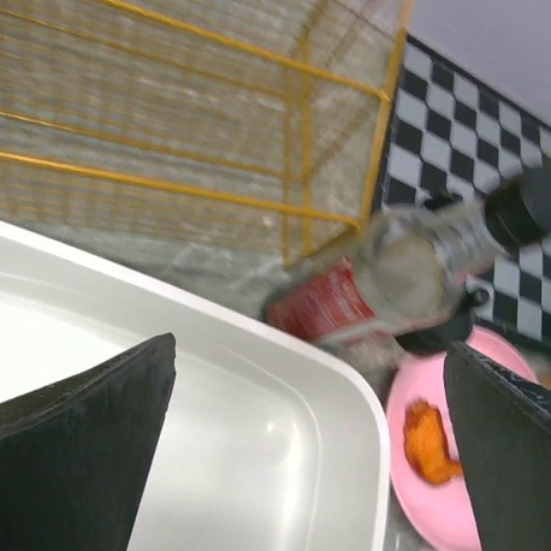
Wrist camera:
Which side edge of the image is the black round lid near [529, 207] not close to, right or left?
Answer: left
With col = int(2 * x / width), which index would the chessboard near [457, 137] get, column 0 or column 1?
Answer: column 1
